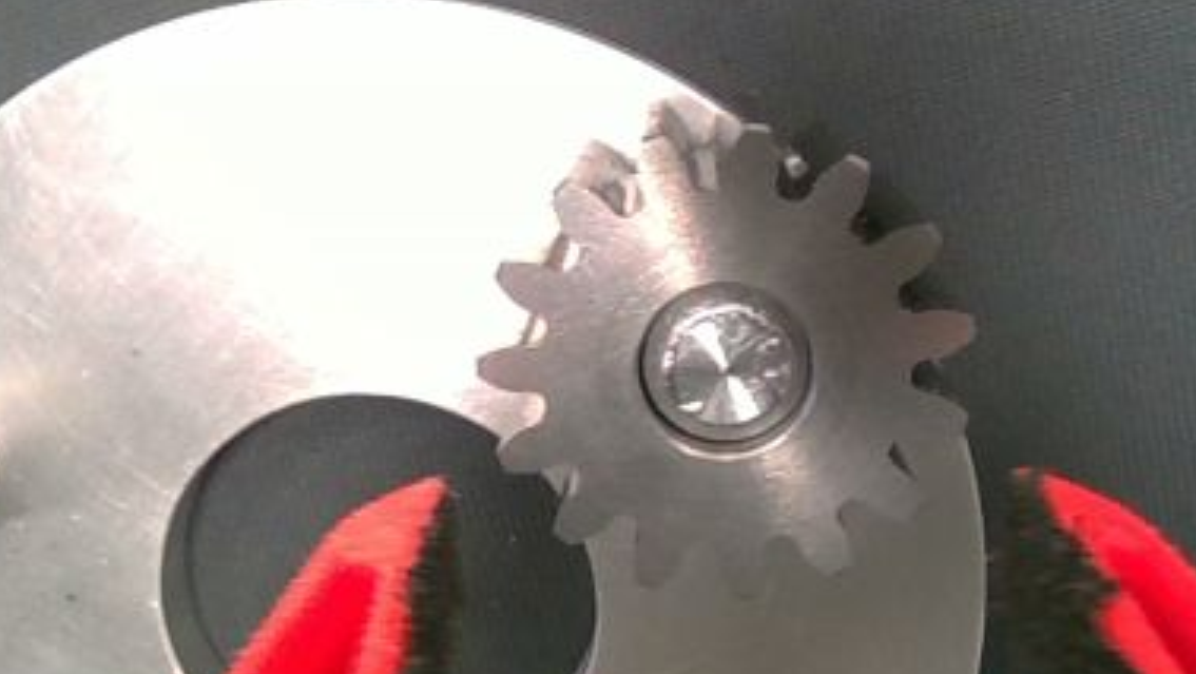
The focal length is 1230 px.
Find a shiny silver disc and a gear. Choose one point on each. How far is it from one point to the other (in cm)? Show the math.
Shiny silver disc: pixel (251, 213), depth ≈ 13.4 cm
Gear: pixel (722, 352), depth ≈ 10.7 cm
Gap across the image ≈ 5.1 cm
Depth gap = 13.4 − 10.7 = 2.7 cm
Distance = √(gap across the image² + depth gap²) = √(5.1² + 2.7²) = 5.8 cm
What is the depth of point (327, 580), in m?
0.08
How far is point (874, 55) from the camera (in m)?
0.14
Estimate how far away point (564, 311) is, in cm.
11.2
